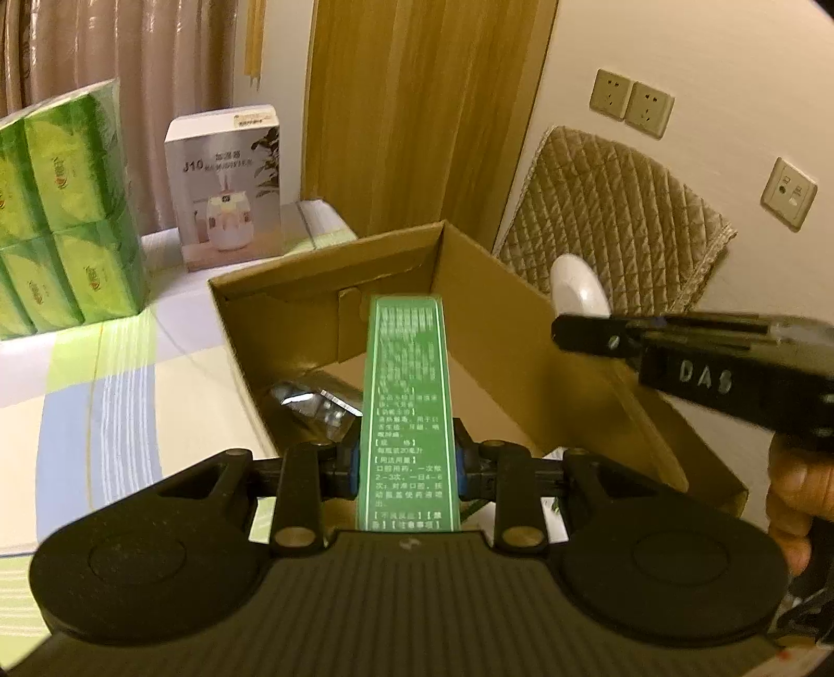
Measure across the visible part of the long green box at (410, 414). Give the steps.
Real size: about 2.8 cm
Opposite edges: (364, 414), (451, 414)
Size in the image = 451 - 364 = 87 px
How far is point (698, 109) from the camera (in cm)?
43.0
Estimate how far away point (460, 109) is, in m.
0.640
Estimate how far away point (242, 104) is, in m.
0.894
